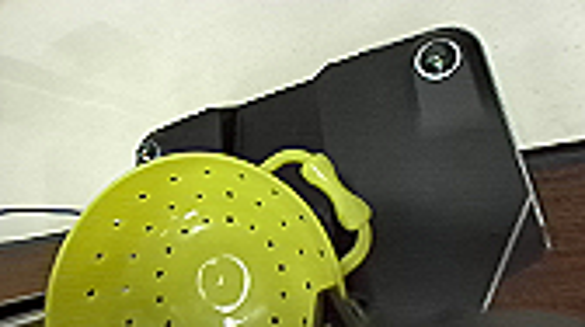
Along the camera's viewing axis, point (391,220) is 0.395 m out.
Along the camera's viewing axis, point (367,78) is 0.449 m out.
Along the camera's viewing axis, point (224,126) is 0.587 m out.
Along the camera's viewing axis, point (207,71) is 0.898 m out.
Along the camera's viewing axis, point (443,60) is 0.401 m out.
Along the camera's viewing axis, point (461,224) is 0.359 m out.
